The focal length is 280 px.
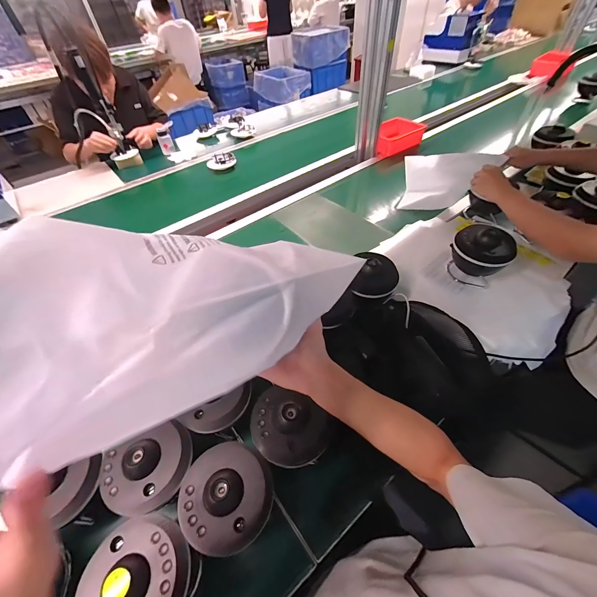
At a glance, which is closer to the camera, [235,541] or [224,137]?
[235,541]

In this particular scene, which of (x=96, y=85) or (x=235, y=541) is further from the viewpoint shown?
(x=96, y=85)

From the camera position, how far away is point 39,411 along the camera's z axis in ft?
0.488

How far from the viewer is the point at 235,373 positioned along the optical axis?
0.247 m

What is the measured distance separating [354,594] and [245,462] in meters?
0.202

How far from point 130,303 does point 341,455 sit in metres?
0.457

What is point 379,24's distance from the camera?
0.935 metres

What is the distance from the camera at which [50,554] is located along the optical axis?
0.180m

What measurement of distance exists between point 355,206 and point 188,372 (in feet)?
4.467

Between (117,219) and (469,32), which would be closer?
(117,219)

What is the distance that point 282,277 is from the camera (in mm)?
263

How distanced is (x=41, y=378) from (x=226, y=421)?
357mm

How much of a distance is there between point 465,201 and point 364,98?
0.599 metres

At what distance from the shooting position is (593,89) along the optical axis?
1317mm

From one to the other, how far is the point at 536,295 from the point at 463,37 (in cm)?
231.3

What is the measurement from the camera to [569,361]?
0.711m

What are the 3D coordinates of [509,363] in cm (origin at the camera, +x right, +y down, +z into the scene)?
(46.3, 14.3, 61.7)

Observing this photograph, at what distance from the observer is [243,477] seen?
0.398 m

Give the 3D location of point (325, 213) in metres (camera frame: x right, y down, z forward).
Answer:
(0.093, -0.289, 0.955)

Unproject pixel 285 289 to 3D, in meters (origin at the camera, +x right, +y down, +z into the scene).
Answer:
(-0.012, -0.008, 0.264)

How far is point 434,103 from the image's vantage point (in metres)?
2.223

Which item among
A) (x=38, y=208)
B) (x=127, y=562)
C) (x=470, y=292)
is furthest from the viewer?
(x=38, y=208)

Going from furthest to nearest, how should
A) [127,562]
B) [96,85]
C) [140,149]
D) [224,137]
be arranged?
[224,137] → [140,149] → [96,85] → [127,562]
